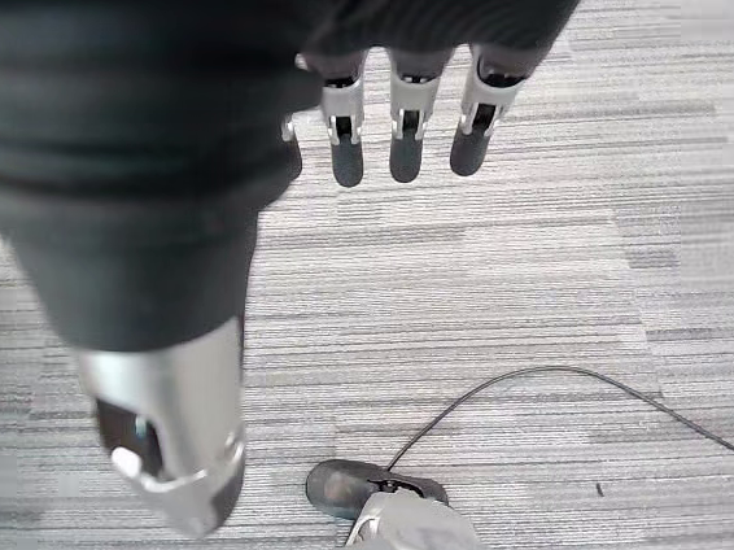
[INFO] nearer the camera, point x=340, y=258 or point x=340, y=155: point x=340, y=155
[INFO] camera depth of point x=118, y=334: 0.060 m
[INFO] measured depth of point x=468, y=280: 0.559 m
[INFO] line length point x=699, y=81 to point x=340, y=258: 0.593 m
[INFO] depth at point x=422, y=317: 0.541 m
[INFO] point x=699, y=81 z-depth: 0.656 m
